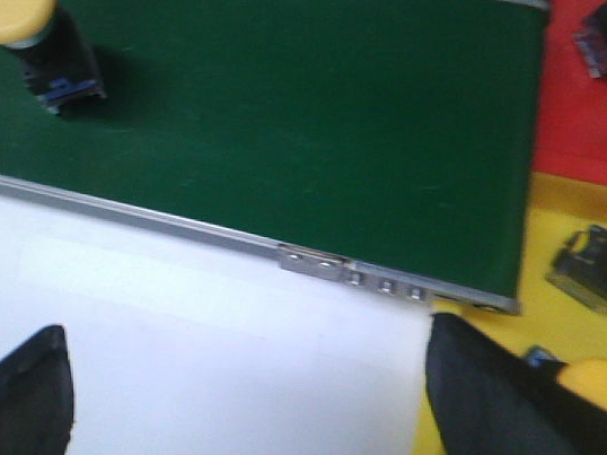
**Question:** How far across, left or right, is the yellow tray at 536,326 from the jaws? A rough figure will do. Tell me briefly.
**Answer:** That's 159 mm right.

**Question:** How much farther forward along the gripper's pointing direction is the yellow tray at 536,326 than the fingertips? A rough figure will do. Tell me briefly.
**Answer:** It's 175 mm.

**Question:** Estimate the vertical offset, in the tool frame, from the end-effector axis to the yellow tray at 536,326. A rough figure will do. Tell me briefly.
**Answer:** You'd move 101 mm down.

